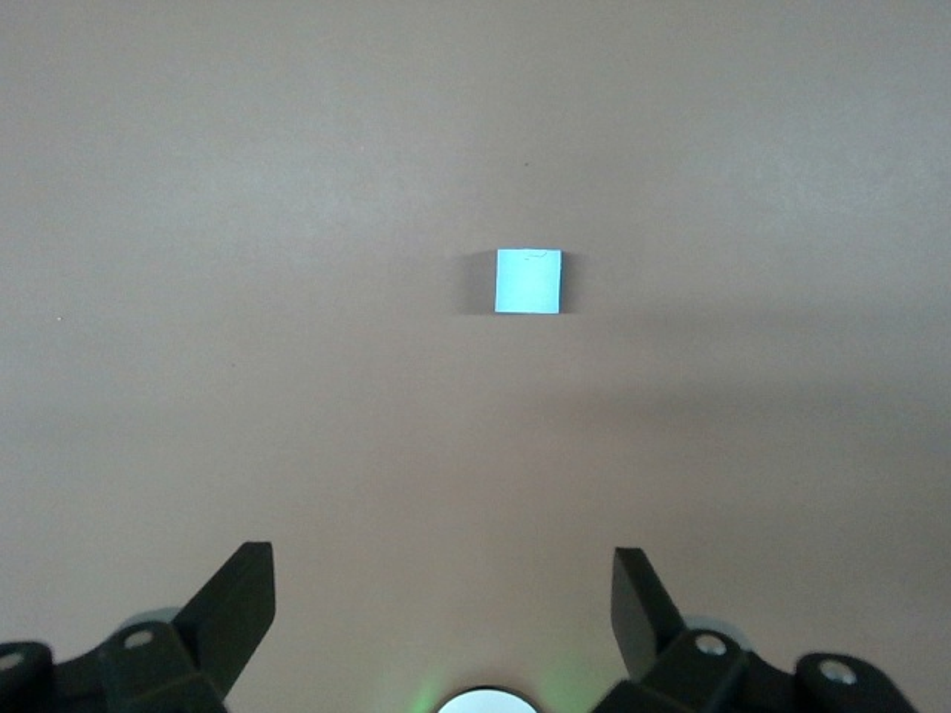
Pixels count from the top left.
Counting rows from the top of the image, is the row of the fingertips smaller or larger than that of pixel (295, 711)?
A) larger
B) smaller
B)
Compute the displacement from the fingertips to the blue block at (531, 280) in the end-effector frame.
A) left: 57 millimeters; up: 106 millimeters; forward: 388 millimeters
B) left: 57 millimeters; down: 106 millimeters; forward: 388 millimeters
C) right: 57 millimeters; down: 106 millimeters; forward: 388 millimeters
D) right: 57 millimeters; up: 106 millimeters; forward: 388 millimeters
D)
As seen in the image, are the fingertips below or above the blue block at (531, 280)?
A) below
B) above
A)
